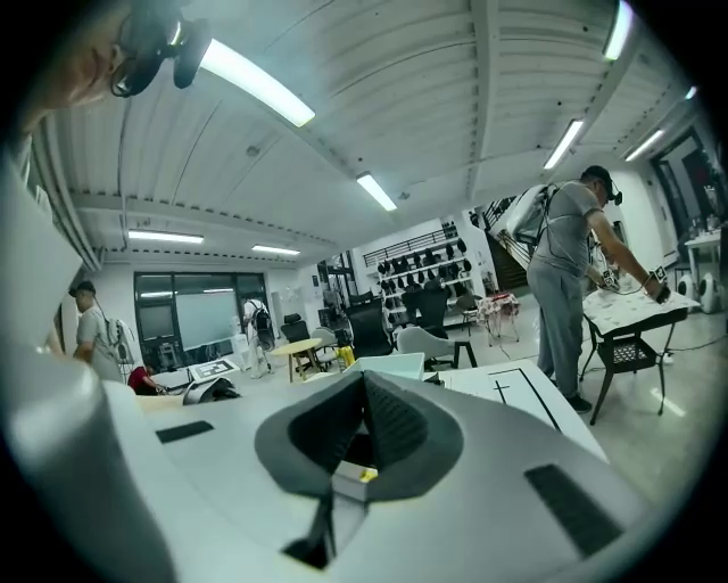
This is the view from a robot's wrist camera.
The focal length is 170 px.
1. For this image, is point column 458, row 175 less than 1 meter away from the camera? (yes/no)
No
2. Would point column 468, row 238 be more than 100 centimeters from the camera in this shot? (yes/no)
Yes
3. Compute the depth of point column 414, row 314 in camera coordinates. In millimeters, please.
About 2981 millimeters
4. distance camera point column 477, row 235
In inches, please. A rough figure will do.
About 168 inches
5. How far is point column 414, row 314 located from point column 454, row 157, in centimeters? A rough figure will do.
About 262 centimeters
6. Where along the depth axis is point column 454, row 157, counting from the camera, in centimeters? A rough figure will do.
About 199 centimeters
